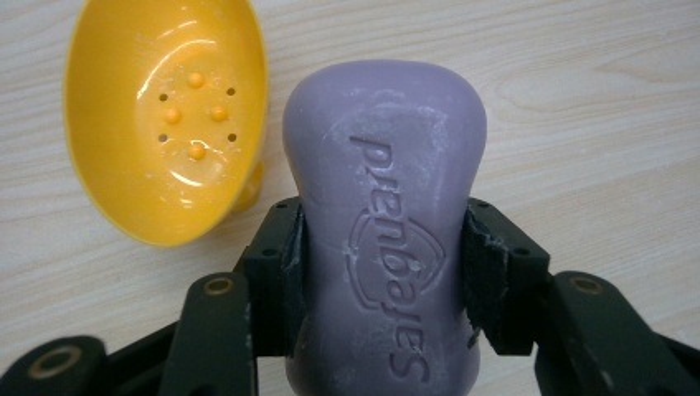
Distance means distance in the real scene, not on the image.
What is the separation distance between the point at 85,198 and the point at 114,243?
0.028m

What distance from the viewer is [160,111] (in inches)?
6.57

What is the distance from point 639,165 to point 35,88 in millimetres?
346

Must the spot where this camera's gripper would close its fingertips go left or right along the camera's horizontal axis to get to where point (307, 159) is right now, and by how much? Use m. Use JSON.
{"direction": "left", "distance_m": 0.019}

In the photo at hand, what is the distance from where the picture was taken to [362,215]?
7.4 centimetres

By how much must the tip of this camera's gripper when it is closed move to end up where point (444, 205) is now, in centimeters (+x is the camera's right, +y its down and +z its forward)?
(1.0, -0.6, -3.8)

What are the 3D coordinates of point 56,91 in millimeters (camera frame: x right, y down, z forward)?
(-154, -56, 187)

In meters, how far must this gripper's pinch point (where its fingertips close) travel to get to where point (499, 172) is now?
0.122

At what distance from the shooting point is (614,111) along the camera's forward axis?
223 mm

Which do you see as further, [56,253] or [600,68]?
[600,68]

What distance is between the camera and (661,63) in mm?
234

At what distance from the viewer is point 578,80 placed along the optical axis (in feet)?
0.736

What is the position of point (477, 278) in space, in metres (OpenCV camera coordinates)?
(0.027, 0.017, 0.076)

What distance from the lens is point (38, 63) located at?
18.9cm

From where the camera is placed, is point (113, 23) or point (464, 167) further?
point (113, 23)

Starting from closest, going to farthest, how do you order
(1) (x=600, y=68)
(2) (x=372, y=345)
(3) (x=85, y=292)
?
1. (2) (x=372, y=345)
2. (3) (x=85, y=292)
3. (1) (x=600, y=68)

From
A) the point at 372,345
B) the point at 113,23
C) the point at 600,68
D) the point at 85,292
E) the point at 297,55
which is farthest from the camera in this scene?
the point at 600,68

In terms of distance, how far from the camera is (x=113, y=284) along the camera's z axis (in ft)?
0.565

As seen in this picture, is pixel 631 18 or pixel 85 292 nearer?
pixel 85 292

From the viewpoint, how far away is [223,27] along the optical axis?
170 mm

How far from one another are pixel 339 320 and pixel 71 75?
140mm

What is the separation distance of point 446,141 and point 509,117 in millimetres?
164

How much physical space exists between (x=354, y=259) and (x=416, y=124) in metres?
0.030

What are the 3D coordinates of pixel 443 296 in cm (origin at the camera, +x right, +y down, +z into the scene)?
(1.9, 2.0, 7.4)

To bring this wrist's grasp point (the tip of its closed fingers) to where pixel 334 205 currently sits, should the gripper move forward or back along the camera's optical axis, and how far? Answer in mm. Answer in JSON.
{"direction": "back", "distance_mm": 38}

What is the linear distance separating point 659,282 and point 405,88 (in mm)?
224

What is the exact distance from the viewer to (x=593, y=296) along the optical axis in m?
0.061
